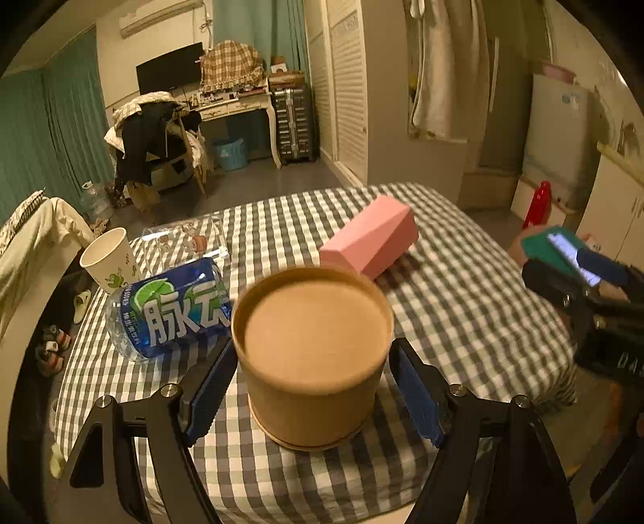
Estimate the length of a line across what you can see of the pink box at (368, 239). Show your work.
Real size ≈ 5.8 cm
Endpoints: (351, 220), (391, 265)
Size in the image = √((391 − 351)² + (265 − 220)²) = 60 px
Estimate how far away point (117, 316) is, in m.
0.150
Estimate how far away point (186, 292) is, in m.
0.167
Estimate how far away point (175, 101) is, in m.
1.123
